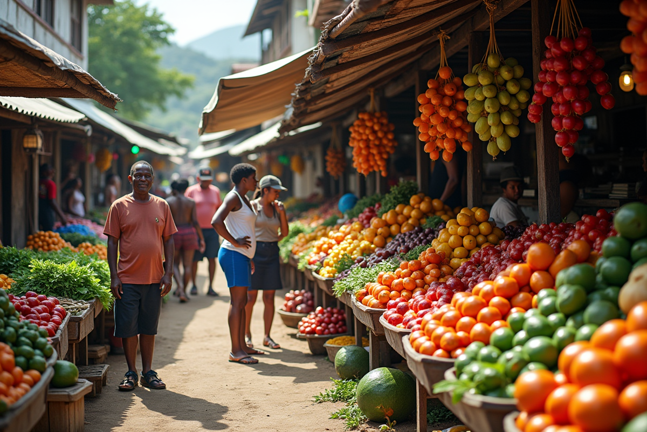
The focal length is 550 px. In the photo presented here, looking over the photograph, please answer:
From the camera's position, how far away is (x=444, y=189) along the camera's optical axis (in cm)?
719

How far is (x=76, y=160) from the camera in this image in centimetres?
1321

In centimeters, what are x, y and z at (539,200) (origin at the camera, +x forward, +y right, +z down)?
(431, 170, -12)

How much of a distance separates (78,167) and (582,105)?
14.1 metres

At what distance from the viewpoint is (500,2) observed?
4.41 meters

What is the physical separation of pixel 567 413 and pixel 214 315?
7583 mm

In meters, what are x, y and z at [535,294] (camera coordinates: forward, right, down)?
(3.06, 1.18, 0.43)

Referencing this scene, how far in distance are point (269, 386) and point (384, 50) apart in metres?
3.42

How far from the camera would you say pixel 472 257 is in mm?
4414

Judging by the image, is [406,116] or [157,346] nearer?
[157,346]

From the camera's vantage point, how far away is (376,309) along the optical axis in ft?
14.8

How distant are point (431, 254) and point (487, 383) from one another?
93.1 inches

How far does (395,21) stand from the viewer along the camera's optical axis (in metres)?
4.23

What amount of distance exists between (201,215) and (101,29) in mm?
22966

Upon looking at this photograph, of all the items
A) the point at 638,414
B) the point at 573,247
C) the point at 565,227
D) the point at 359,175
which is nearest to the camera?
the point at 638,414

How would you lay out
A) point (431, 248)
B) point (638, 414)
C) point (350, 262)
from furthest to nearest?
point (350, 262)
point (431, 248)
point (638, 414)

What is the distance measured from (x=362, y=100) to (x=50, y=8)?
738 centimetres

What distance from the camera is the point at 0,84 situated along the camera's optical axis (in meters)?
4.59

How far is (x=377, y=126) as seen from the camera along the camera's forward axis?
24.9 feet

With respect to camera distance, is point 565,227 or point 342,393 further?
point 342,393

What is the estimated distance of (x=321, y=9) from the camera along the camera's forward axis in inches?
505

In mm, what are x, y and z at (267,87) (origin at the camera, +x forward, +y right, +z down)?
(6906, -701, -1616)
